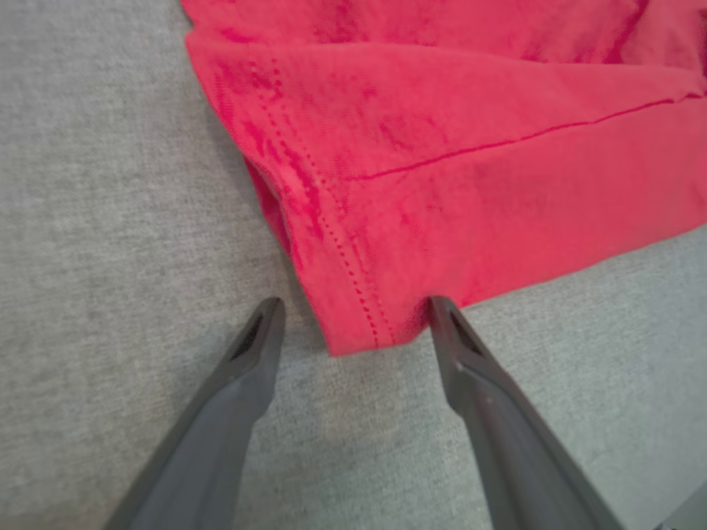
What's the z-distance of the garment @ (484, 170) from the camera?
11.8 cm.

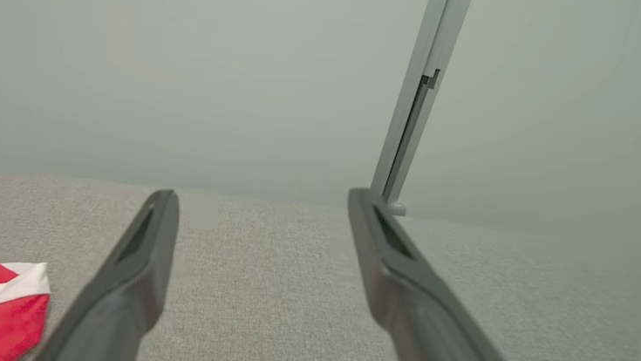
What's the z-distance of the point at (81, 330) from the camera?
6.4 cm.

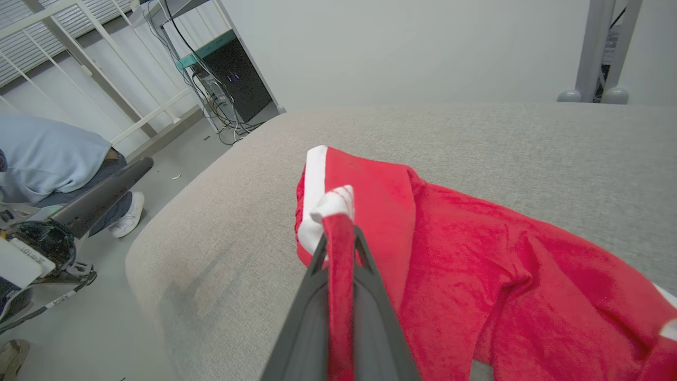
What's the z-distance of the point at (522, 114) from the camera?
30.6 cm.

